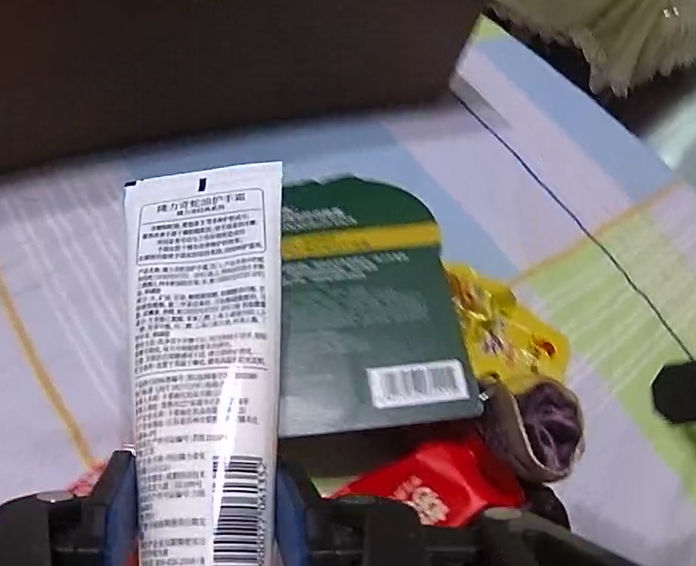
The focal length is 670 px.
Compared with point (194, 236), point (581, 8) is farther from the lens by 1.63 meters.
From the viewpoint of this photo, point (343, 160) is 0.34 meters away.
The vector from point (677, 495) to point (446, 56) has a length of 0.26 meters.
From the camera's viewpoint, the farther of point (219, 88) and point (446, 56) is point (446, 56).
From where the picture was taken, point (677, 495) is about 0.28 meters away.
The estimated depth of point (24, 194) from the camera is 0.26 meters.
